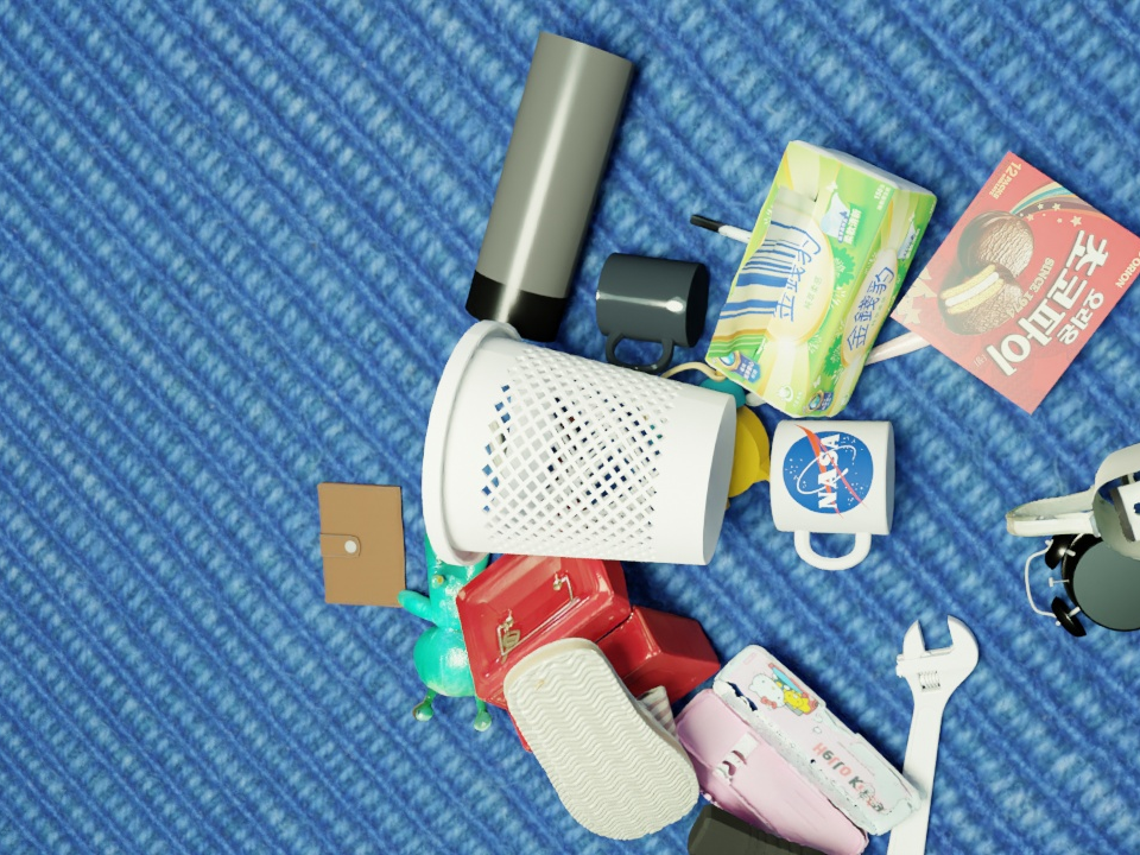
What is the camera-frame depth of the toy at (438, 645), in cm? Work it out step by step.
Opposite edges: (426, 538), (430, 718)
Real size across the view ≈ 16.8 cm
Size in the image = √((430 − 426)² + (718 − 538)²) = 180 px
Focal length ≈ 1090 px
Depth = focal length × real size ÷ size in the image = 1090 × 16.8 ÷ 180 = 101.7 cm
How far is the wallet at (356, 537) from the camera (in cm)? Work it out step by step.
Opposite edges: (359, 484), (364, 605)
Real size across the view ≈ 11.8 cm
Size in the image = √((364 − 359)² + (605 − 484)²) = 121 px
Depth = focal length × real size ÷ size in the image = 1090 × 11.8 ÷ 121 = 106.3 cm
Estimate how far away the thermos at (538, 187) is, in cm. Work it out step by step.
Opposite edges: (589, 44), (511, 326)
Real size across the view ≈ 24.6 cm
Size in the image = √((589 − 511)² + (326 − 44)²) = 293 px
Depth = focal length × real size ÷ size in the image = 1090 × 24.6 ÷ 293 = 91.5 cm
